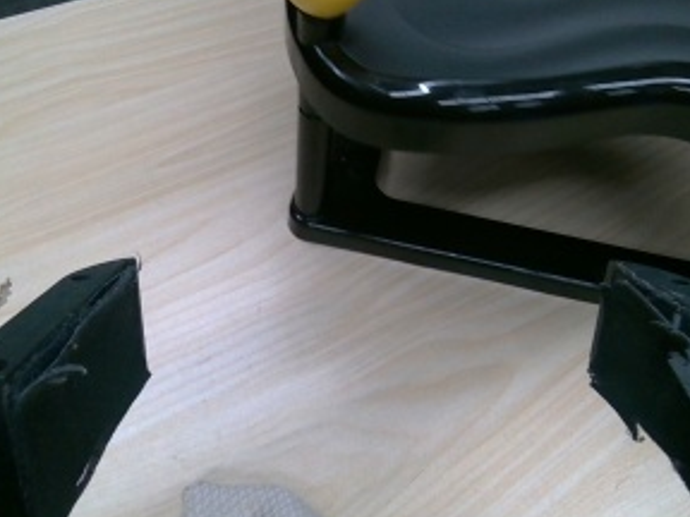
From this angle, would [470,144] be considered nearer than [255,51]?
Yes

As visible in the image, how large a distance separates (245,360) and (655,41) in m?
0.188

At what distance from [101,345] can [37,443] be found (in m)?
0.019

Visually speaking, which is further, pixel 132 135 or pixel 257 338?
pixel 132 135

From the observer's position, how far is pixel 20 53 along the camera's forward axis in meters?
0.324

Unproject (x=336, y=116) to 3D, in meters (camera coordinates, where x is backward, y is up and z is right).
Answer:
(-0.165, 0.045, -0.003)

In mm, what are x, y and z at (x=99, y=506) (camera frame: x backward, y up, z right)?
(-192, -94, -93)

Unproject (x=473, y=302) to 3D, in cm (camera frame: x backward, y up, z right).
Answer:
(-25.2, -2.1, 6.1)

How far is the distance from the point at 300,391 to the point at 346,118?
0.389ft

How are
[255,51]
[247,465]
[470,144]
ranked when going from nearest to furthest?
[470,144]
[247,465]
[255,51]

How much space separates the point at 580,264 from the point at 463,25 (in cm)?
13.2

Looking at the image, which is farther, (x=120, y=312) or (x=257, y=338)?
(x=257, y=338)

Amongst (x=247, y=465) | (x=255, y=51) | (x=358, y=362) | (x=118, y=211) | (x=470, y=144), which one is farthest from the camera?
(x=255, y=51)

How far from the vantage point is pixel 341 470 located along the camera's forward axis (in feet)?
0.679

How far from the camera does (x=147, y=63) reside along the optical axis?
0.327m

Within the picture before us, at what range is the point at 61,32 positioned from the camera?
33.8 cm

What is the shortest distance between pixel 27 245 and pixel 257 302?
4.73 inches

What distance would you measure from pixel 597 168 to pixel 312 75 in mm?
210

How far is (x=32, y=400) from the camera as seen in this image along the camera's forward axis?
0.205 feet

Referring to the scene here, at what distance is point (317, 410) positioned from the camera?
21.9 cm

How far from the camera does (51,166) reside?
27.7 cm

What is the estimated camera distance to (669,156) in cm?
31.4

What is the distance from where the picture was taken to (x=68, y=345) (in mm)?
71
